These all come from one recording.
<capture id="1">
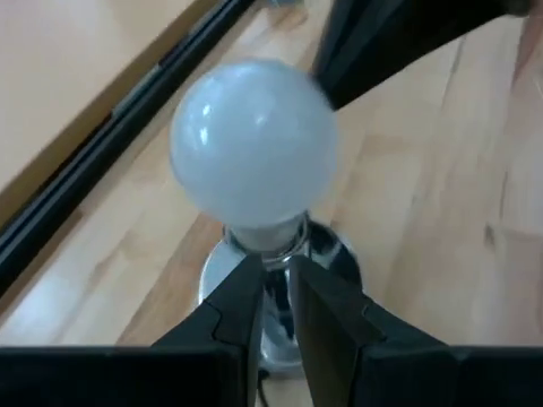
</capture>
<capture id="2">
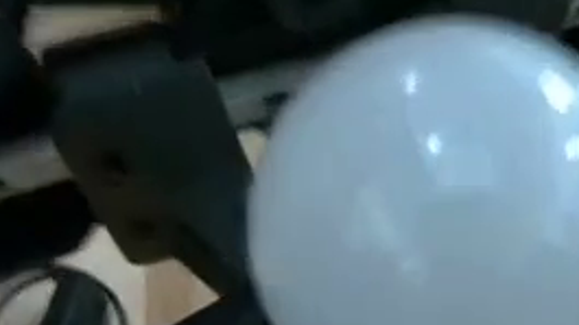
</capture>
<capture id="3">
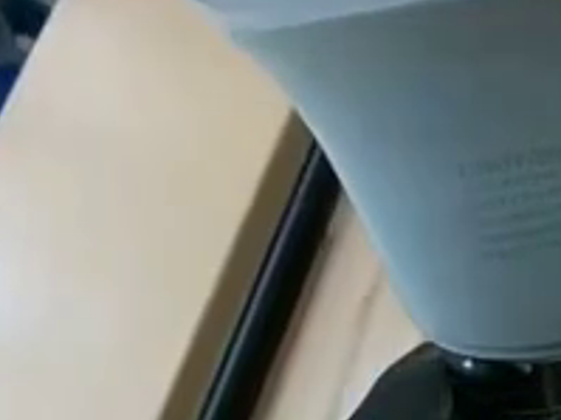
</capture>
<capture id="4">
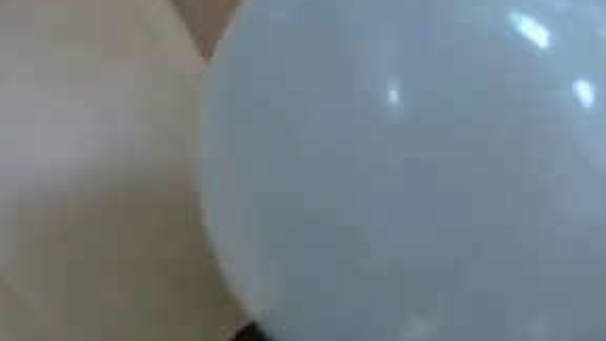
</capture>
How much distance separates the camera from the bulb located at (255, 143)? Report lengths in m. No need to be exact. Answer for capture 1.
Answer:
0.11 m.
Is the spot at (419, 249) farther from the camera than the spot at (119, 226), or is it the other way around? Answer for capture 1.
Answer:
The spot at (119, 226).
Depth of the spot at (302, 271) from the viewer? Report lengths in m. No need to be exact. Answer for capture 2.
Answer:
0.10 m.
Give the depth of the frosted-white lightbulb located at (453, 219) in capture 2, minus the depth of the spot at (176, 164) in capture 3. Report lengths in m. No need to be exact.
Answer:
-0.57 m.
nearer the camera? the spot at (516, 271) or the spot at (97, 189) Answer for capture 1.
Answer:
The spot at (516, 271).
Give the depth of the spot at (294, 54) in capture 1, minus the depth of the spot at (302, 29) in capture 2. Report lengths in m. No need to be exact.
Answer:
0.23 m.
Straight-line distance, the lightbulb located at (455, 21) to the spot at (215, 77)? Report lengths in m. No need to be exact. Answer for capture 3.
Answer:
0.62 m.
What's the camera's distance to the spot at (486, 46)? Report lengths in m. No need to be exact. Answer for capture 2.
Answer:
0.10 m.
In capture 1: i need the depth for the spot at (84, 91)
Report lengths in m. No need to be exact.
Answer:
0.38 m.
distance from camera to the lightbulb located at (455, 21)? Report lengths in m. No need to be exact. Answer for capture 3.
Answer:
0.06 m.
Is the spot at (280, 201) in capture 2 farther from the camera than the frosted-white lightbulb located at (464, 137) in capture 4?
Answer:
Yes.
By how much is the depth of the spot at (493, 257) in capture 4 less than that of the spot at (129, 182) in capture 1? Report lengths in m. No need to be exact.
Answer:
0.24 m.
